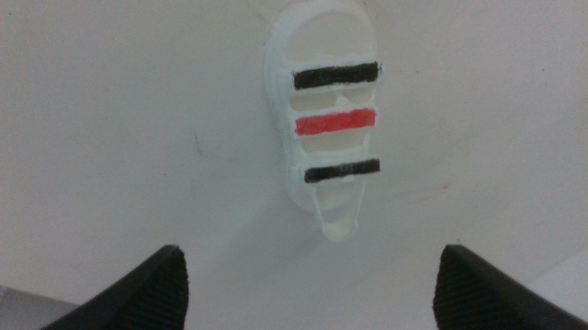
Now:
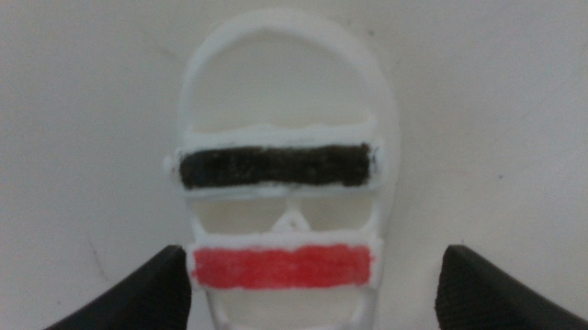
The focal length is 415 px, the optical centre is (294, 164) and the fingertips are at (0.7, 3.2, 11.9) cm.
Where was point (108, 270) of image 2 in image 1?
[203, 148]
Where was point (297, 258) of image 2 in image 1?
[351, 115]
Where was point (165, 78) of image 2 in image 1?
[258, 30]
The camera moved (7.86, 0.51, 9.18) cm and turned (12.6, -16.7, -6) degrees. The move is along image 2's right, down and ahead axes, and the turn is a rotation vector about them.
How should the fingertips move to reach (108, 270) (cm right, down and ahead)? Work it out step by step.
In image 1: (203, 148)
Lens distortion: small
Without the rotation = (203, 148) rotated by (-12.6, 16.7, 6) degrees = (323, 237)
Parallax in x = 323 - 108 = 215 px
Pixels from centre = 323 - 294 = 29 px
Depth = (focal length × move right - pixels from centre × move ahead) / parallax = (415 × 7.86 - 29 × 9.18) / 215 = (3261.9 - 266.22) / 215 = 2995.68 / 215 = 13.9 cm
Right of the camera = (x - centre x) × depth / focal length = (108 - 294) × 13.9 / 415 = -6.2 cm
Down from the camera = (y - centre y) × depth / focal length = (270 - 164) × 13.9 / 415 = 3.6 cm
From the fingertips = (right, down, depth) - fingertips = (-6.2, 3.6, 13.9) - (0.7, 3.2, 11.9) = (-6.9, 0.4, 2.0) cm
Is that point where the fingertips would close? no
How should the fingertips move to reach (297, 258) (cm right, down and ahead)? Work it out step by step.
In image 1: (351, 115)
Lens distortion: small
Without the rotation = (351, 115) rotated by (-12.6, 16.7, 6) degrees = (484, 220)
Parallax in x = 484 - 297 = 187 px
Pixels from centre = 484 - 294 = 190 px
Depth = (focal length × move right - pixels from centre × move ahead) / parallax = (415 × 7.86 - 190 × 9.18) / 187 = (3261.9 - 1744.2) / 187 = 1517.7 / 187 = 8.1 cm
Right of the camera = (x - centre x) × depth / focal length = (297 - 294) × 8.1 / 415 = 0.1 cm
Down from the camera = (y - centre y) × depth / focal length = (258 - 164) × 8.1 / 415 = 1.8 cm
From the fingertips = (right, down, depth) - fingertips = (0.1, 1.8, 8.1) - (0.7, 3.2, 11.9) = (-0.6, -1.4, -3.8) cm
Is that point where the fingertips would close? no
